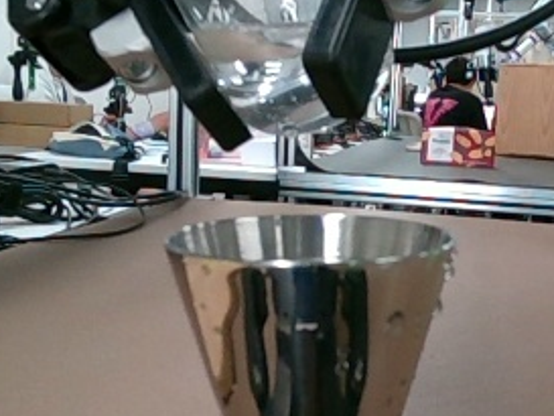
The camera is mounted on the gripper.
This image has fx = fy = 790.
estimated depth of the point at [100, 197]	1.172 meters
nearer the camera, the point at [191, 366] or the point at [272, 283]	the point at [272, 283]
the point at [145, 388] distance to camera	0.468 meters
